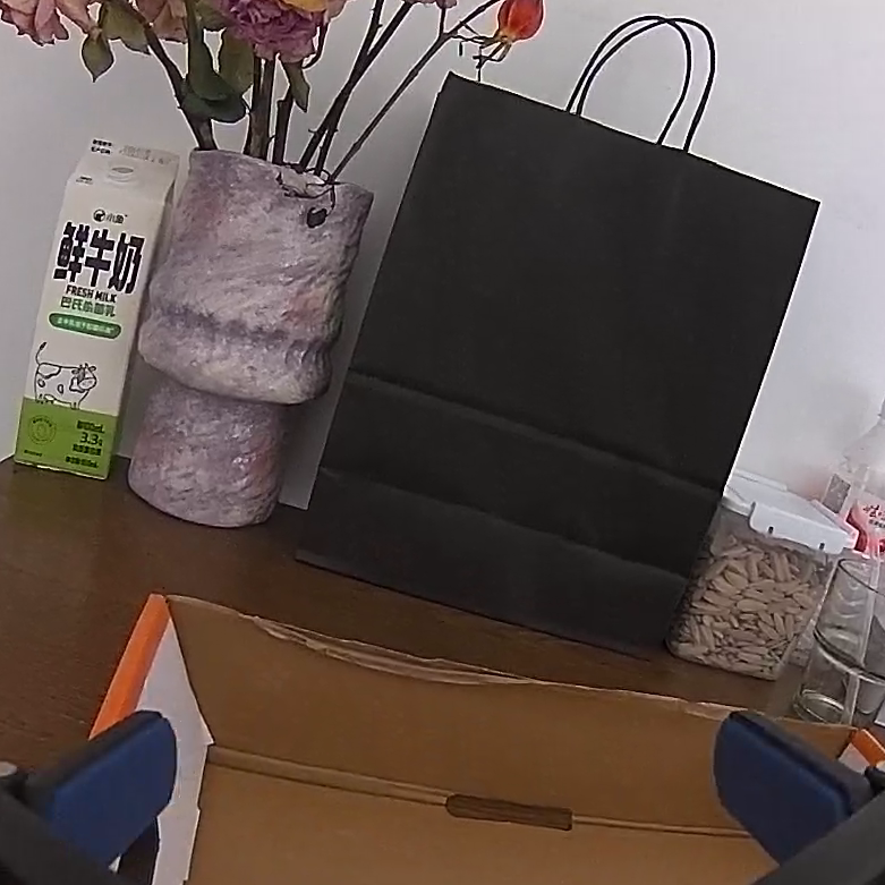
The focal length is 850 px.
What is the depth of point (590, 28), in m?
0.551
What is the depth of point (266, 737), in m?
0.329
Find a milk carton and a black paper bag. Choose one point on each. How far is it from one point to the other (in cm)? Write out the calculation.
Milk carton: at (116, 197), depth ≈ 50.5 cm
Black paper bag: at (581, 290), depth ≈ 50.8 cm
Difference in the image plane ≈ 31.1 cm
Depth difference = 50.8 - 50.5 = 0.3 cm
Total distance = √(difference in the image plane² + depth difference²) = √(31.1² + 0.3²) = 31.1 cm
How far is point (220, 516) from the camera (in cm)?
55.9
